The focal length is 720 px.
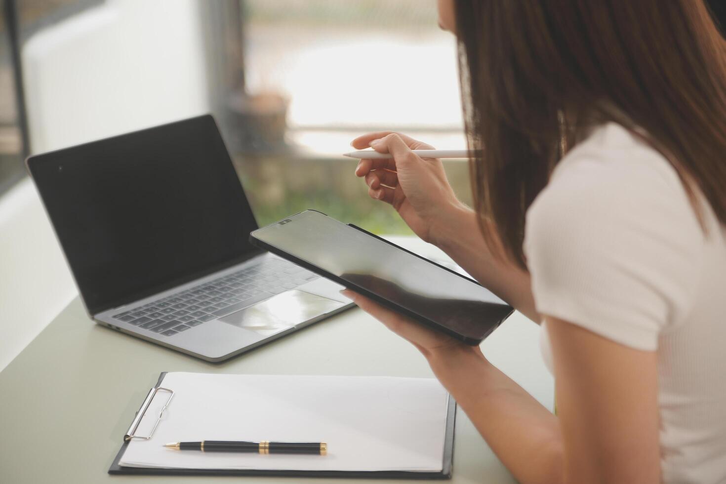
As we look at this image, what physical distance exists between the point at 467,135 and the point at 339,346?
339 mm

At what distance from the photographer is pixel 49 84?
52.4 inches

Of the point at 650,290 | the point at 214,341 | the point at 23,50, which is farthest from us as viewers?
the point at 23,50

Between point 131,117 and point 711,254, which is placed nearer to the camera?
point 711,254

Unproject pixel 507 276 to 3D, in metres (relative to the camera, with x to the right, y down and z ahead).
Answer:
(0.16, 0.04, 0.81)

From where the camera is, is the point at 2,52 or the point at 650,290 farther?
the point at 2,52

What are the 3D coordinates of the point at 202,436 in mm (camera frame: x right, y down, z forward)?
(-145, 176, 653)

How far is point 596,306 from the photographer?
48 centimetres

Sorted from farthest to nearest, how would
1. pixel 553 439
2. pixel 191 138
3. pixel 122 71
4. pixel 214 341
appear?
pixel 122 71 > pixel 191 138 > pixel 214 341 > pixel 553 439

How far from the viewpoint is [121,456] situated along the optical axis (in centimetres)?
63

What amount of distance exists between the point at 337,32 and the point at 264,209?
75 centimetres

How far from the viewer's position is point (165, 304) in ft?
3.05

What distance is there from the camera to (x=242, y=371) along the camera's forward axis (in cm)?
79

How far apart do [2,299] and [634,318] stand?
0.90 m

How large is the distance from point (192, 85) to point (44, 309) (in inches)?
57.0

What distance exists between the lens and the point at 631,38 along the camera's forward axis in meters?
0.52

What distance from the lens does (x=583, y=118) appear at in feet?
1.75

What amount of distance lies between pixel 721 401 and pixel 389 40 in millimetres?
2256

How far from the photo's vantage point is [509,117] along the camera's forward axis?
1.79 feet

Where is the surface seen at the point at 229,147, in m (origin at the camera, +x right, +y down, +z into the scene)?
(-0.52, -0.37, 2.83)

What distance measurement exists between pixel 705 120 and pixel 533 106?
0.13 metres

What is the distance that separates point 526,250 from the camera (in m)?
0.53
